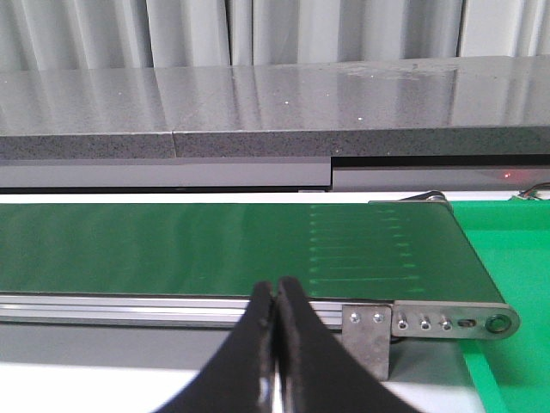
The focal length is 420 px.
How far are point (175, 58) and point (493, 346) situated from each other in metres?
1.109

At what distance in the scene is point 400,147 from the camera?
570 millimetres

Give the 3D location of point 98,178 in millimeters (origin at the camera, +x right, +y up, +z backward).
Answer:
(-263, 27, -644)

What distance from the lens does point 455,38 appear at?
111.0 centimetres

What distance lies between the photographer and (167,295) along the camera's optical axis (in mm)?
310

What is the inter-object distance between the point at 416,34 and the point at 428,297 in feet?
3.328

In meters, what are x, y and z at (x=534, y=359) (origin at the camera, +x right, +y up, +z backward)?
(0.200, -0.124, -0.325)

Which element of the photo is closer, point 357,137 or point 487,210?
point 487,210

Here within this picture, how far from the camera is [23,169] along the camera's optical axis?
2.127 ft

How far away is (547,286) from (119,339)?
39.5cm

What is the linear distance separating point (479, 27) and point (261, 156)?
80.5cm

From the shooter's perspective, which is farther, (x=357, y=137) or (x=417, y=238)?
(x=357, y=137)

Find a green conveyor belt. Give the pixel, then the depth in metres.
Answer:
(215,244), 0.368 metres

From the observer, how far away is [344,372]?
0.071 metres

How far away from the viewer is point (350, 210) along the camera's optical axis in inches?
16.20

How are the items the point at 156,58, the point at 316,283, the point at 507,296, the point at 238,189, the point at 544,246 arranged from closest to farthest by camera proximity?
the point at 316,283, the point at 507,296, the point at 544,246, the point at 238,189, the point at 156,58

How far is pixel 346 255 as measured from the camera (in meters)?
0.345

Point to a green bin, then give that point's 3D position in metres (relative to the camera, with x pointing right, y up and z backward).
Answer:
(516, 249), at (0.261, -0.057, -0.457)

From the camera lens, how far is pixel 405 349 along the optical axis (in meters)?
0.343
